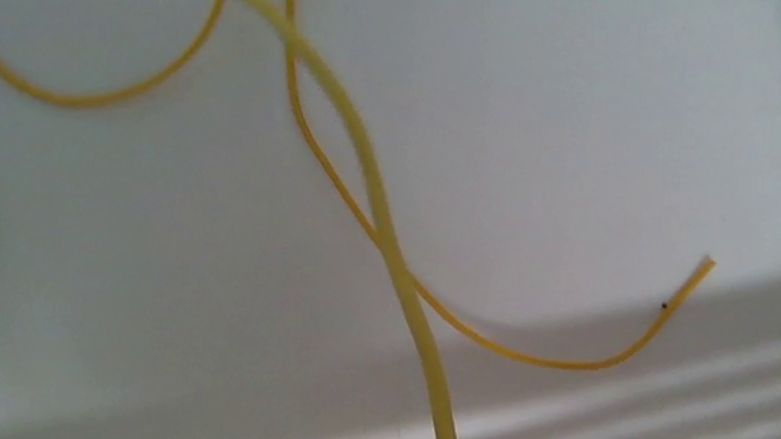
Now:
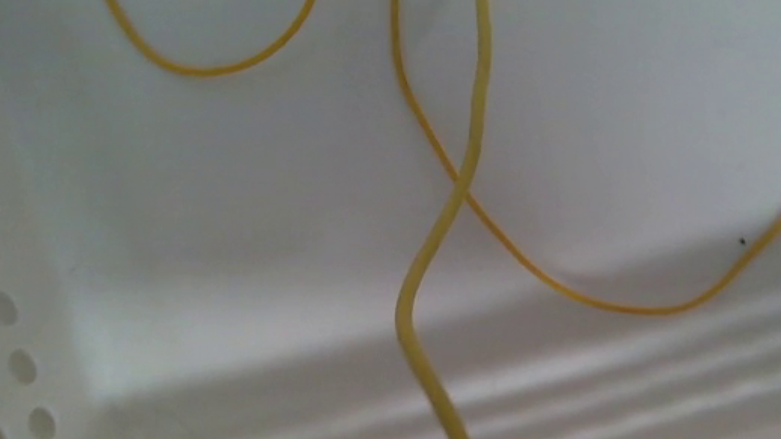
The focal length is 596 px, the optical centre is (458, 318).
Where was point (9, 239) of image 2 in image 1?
out of view
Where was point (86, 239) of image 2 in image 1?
out of view
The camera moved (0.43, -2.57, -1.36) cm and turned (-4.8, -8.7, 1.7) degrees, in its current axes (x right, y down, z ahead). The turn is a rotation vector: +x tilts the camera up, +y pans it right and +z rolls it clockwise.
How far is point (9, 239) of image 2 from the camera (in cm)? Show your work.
Match in image 1: out of view, so can't triangulate
Estimated depth ≈ 15.3 cm
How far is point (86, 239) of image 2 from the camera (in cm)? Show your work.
Match in image 1: out of view, so can't triangulate
Estimated depth ≈ 15.8 cm
